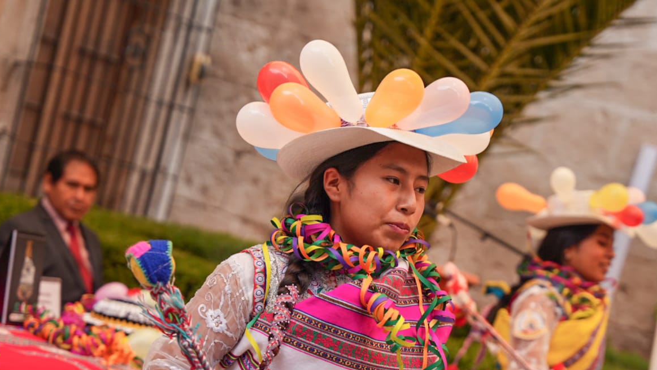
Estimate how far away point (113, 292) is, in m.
3.633
